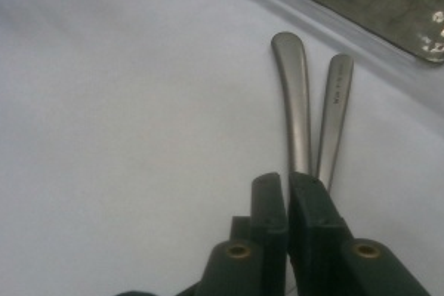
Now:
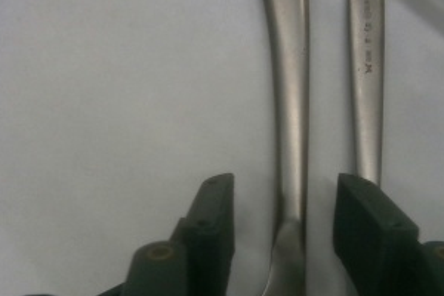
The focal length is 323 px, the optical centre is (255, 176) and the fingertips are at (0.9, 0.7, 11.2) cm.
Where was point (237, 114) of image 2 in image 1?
[257, 133]
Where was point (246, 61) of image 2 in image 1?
[264, 102]
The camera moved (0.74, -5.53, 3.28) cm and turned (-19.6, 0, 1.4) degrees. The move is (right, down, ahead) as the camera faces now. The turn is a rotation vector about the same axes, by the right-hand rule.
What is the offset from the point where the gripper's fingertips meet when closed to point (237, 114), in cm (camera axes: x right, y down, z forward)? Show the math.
In image 1: (257, 133)
Lens distortion: small
With the camera's turn undone = (257, 133) rotated by (19.6, 0, -1.4) degrees = (255, 10)
Parallax in y = 10 - 114 = -104 px
Pixels from centre = 10 - 176 = -166 px
Depth = (focal length * move down - pixels from centre * move ahead) / parallax = (323 * (-5.53) - (-166) * 3.28) / (-104) = (-1786.19 - (-544.48)) / (-104) = -1241.71 / (-104) = 11.9 cm
Right of the camera = (x - centre x) * depth / focal length = (237 - 255) * 11.9 / 323 = -0.7 cm
Down from the camera = (y - centre y) * depth / focal length = (114 - 176) * 11.9 / 323 = -2.3 cm
Offset = (right, down, depth) - fingertips = (-0.7, -2.3, 11.9) - (0.9, 0.7, 11.2) = (-1.6, -3.0, 0.7) cm
Between the fingers? no
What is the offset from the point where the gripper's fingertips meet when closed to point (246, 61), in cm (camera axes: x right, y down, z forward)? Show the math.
In image 1: (264, 102)
Lens distortion: small
With the camera's turn undone = (264, 102) rotated by (19.6, 0, -1.4) degrees = (262, -30)
Parallax in y = -30 - 61 = -91 px
Pixels from centre = -30 - 176 = -206 px
Depth = (focal length * move down - pixels from centre * move ahead) / parallax = (323 * (-5.53) - (-206) * 3.28) / (-91) = (-1786.19 - (-675.68)) / (-91) = -1110.51 / (-91) = 12.2 cm
Right of the camera = (x - centre x) * depth / focal length = (246 - 255) * 12.2 / 323 = -0.3 cm
Down from the camera = (y - centre y) * depth / focal length = (61 - 176) * 12.2 / 323 = -4.3 cm
Offset = (right, down, depth) - fingertips = (-0.3, -4.3, 12.2) - (0.9, 0.7, 11.2) = (-1.2, -5.0, 1.0) cm
Between the fingers? no
